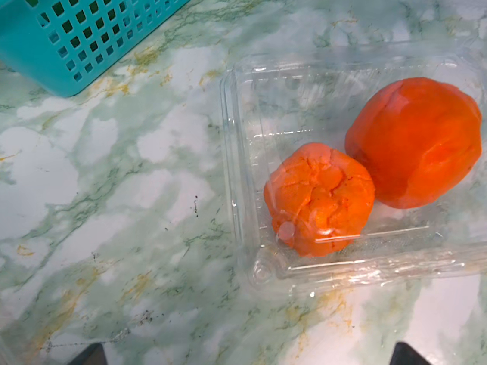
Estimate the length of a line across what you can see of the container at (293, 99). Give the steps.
Real span: about 19.3 cm
Edges: (376, 45), (409, 276)
Span in the image = sqrt((409 - 376)^2 + (276 - 45)^2) = 233 px
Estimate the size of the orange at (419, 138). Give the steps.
Real span: about 6.9 cm
Edges: (385, 86), (451, 188)
Span in the image = sqrt((451 - 385)^2 + (188 - 86)^2) = 121 px
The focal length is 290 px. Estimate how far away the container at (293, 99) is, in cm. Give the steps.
Distance = focal length * real span / span in the image = 290 * 19.3 / 233 = 24.0 cm
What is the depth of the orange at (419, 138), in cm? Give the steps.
Distance = focal length * real span / span in the image = 290 * 6.9 / 121 = 16.5 cm
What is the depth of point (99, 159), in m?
0.222
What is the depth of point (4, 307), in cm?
18.6
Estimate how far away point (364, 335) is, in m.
0.186
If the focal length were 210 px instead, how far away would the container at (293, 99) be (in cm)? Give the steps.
Distance = focal length * real span / span in the image = 210 * 19.3 / 233 = 17.4 cm
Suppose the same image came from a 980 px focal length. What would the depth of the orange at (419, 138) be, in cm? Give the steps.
Distance = focal length * real span / span in the image = 980 * 6.9 / 121 = 55.9 cm
